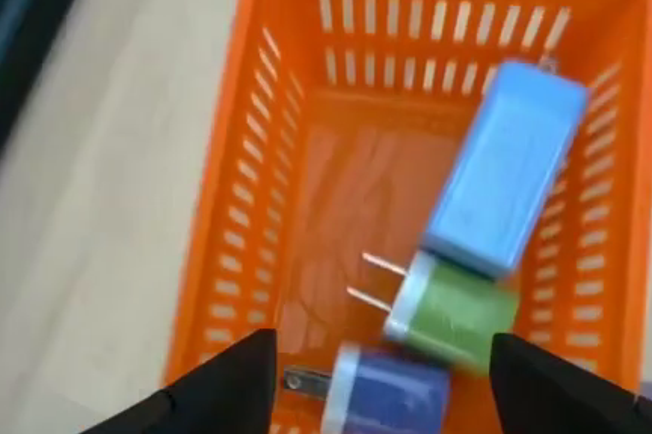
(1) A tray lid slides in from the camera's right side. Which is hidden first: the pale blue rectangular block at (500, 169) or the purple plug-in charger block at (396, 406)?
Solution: The pale blue rectangular block
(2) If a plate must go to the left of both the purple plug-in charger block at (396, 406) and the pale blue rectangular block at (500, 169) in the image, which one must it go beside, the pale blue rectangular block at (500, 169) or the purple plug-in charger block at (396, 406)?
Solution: The purple plug-in charger block
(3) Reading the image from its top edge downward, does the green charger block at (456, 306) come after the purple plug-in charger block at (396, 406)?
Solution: No
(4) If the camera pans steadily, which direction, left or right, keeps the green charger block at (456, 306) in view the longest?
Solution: Right
